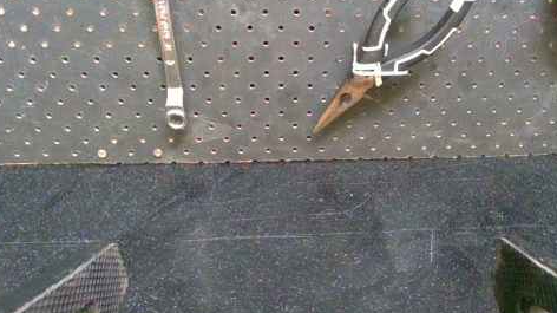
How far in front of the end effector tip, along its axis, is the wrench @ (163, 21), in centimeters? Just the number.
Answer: 22.4
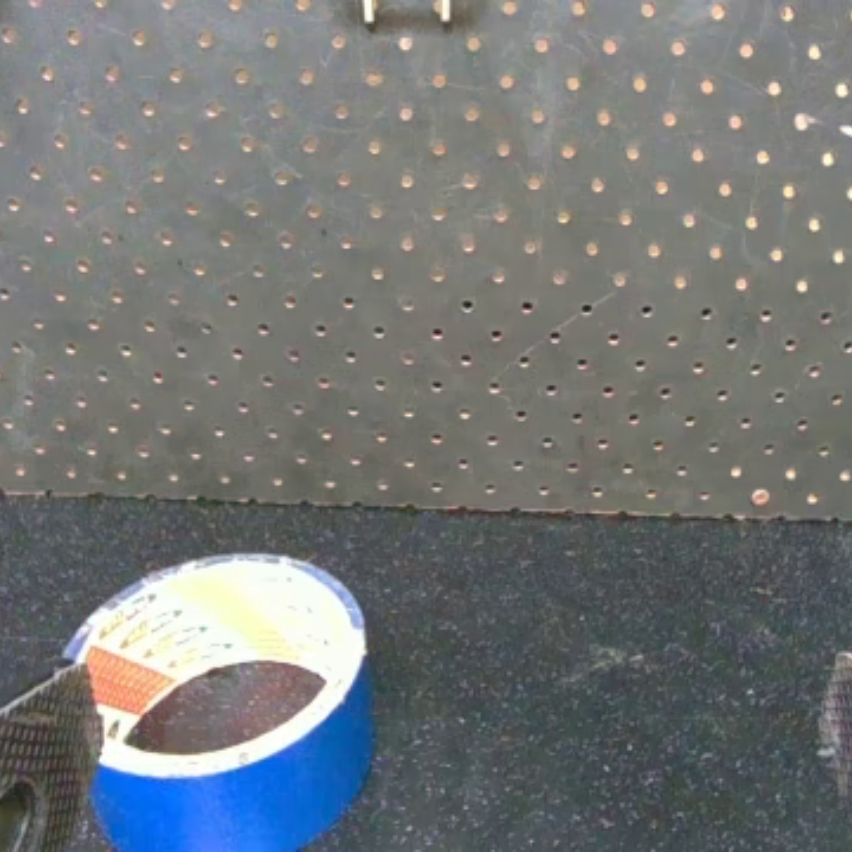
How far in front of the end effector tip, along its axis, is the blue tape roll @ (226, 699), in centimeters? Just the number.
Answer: 12.8
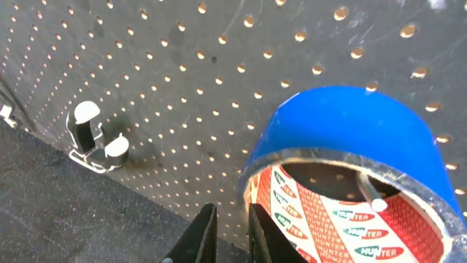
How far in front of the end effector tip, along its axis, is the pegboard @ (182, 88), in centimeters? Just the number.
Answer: 8.8
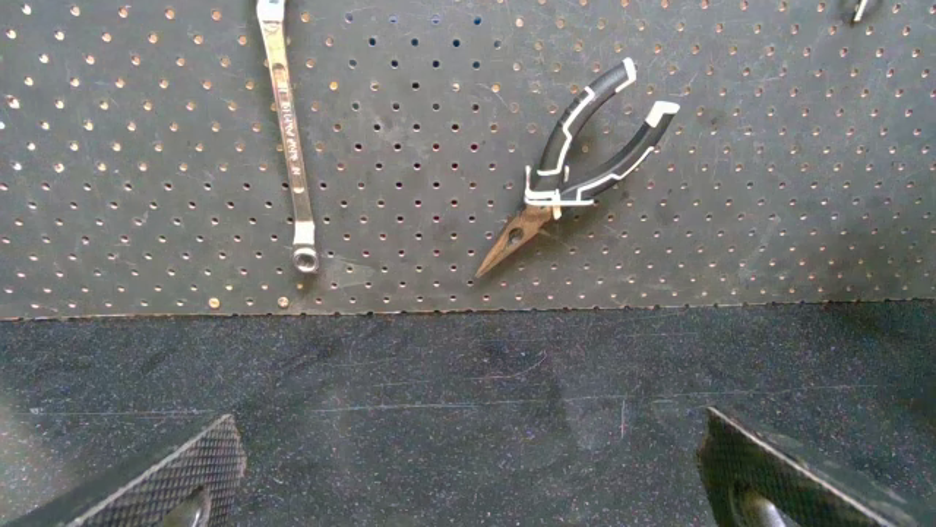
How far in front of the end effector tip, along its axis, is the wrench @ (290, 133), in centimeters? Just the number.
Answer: 22.4
